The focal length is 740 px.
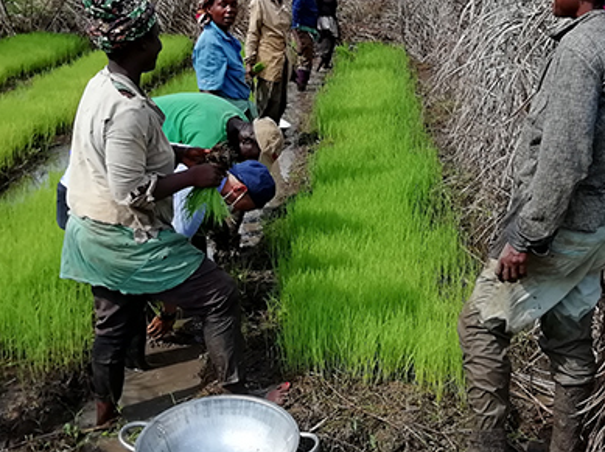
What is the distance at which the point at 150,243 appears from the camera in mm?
2583

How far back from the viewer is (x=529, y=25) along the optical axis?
3.35 meters

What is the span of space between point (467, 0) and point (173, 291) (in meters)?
4.50

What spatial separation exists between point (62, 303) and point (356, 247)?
1538 mm

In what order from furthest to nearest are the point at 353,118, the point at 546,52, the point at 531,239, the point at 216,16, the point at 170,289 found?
the point at 353,118 → the point at 216,16 → the point at 546,52 → the point at 170,289 → the point at 531,239

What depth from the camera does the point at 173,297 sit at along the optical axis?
2742 mm

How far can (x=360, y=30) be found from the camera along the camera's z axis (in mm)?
13007

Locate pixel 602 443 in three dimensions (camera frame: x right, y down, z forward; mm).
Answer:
(1039, 748, 2598)

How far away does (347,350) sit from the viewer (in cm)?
327

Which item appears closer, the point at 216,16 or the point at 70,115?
the point at 216,16

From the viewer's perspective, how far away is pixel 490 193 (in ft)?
14.1

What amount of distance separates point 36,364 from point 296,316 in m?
1.15

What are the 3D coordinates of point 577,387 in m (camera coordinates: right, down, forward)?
(0.93, 0.54, 2.52)

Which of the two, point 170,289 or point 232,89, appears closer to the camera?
point 170,289

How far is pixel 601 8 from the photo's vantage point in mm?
2097

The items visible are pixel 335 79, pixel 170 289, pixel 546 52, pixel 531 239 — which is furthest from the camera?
pixel 335 79

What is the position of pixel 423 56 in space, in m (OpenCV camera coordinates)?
(1.75, -2.45, 10.42)

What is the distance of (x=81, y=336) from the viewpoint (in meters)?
3.51

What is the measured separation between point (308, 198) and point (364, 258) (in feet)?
3.54

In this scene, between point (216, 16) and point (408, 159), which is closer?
point (216, 16)

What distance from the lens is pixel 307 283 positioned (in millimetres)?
3719

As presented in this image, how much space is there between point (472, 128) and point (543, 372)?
2264 millimetres

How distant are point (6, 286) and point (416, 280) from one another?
6.56 feet
